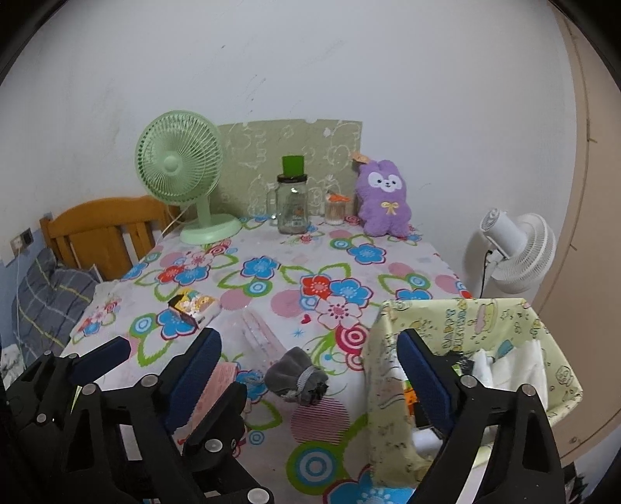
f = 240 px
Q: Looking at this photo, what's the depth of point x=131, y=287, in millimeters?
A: The depth is 385mm.
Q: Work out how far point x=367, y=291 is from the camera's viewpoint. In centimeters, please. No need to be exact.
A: That's 38cm.
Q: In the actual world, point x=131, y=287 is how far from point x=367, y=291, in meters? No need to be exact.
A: ~0.45m
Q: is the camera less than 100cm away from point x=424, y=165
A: yes
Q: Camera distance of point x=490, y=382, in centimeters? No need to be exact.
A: Estimated at 18cm.
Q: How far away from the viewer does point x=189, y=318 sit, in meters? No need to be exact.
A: Somewhere near 0.30m.
